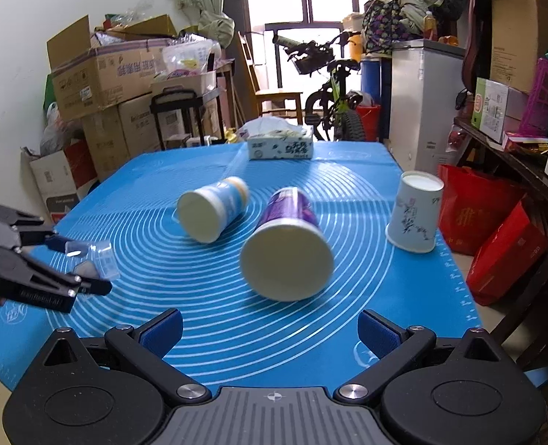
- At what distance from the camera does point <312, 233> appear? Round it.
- 21 cm
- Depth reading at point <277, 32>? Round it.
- 245 cm
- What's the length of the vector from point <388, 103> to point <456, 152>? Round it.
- 96 cm
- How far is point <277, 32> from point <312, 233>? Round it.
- 304 cm
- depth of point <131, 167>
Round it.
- 65 cm
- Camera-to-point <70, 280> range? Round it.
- 18 cm
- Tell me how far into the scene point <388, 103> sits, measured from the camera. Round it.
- 177 cm
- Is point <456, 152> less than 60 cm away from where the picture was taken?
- no
